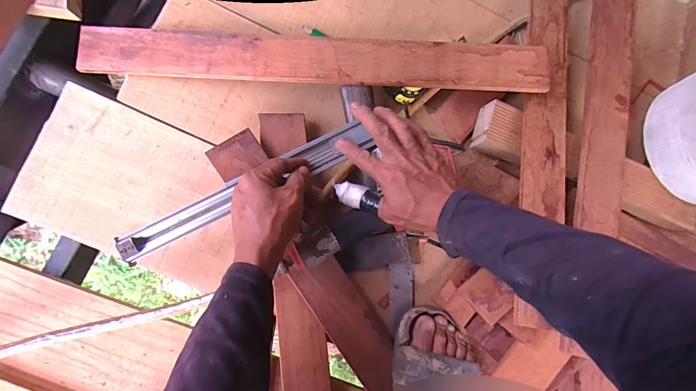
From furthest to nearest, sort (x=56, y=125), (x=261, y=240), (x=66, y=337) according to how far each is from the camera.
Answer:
(x=56, y=125) > (x=66, y=337) > (x=261, y=240)

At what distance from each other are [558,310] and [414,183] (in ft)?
0.588

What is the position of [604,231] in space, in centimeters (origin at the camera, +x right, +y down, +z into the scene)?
(34.9, 4.8, 46.2)

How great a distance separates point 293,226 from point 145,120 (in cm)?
29.4

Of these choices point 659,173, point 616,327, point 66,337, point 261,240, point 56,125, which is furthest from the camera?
point 659,173

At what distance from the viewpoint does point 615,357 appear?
0.263 metres

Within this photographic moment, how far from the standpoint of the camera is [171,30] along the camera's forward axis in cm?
47.7

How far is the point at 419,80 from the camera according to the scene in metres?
0.467

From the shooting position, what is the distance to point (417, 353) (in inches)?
17.68

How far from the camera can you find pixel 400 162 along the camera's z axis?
1.299 ft

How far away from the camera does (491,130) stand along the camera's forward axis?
0.486 meters

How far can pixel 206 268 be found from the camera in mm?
477

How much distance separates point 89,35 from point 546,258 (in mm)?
630

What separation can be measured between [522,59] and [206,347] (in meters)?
0.506

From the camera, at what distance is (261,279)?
0.313 metres

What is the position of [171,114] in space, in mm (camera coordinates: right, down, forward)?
(-252, -117, 487)

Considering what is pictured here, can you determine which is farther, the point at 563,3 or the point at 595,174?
the point at 563,3

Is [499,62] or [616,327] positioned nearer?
[616,327]

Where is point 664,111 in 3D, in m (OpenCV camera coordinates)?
(0.464, -0.124, 0.496)

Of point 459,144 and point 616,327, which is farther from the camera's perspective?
point 459,144

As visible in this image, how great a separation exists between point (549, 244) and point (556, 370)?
289 millimetres

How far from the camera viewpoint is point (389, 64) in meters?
0.468
